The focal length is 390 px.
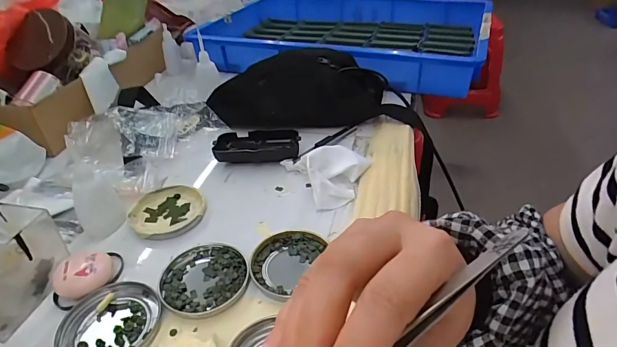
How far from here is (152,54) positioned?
75.3 centimetres

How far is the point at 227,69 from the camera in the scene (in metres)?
0.801

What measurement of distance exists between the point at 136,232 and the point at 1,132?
20.7 cm

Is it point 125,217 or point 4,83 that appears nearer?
point 125,217

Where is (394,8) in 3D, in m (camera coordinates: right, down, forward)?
(0.194, -0.375, 0.889)

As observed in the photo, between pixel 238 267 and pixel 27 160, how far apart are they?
33.7cm

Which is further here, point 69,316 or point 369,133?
point 369,133

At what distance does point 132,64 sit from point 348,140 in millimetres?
453

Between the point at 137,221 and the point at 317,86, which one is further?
the point at 317,86

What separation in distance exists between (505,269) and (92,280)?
0.332 meters

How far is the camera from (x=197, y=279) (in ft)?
1.194

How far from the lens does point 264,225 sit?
0.422 metres

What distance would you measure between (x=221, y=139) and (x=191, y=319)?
0.845ft

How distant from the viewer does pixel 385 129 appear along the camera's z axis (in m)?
0.575

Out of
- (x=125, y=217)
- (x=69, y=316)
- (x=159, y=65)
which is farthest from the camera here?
(x=159, y=65)

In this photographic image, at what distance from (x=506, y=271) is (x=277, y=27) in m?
0.945

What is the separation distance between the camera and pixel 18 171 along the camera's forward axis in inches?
19.16

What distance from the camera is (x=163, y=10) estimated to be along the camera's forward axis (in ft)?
2.587

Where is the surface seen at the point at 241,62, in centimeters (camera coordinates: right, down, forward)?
(-13.1, -21.9, 76.7)

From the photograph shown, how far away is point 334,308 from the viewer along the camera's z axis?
145mm

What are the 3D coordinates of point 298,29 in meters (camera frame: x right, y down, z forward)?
(-0.024, -0.355, 0.961)

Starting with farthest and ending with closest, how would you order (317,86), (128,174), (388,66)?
(388,66) > (317,86) > (128,174)

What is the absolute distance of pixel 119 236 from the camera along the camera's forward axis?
1.351ft
